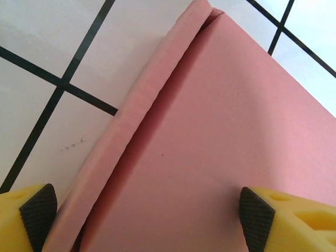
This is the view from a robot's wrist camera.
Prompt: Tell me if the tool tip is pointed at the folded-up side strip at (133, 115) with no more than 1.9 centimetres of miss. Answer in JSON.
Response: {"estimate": false}

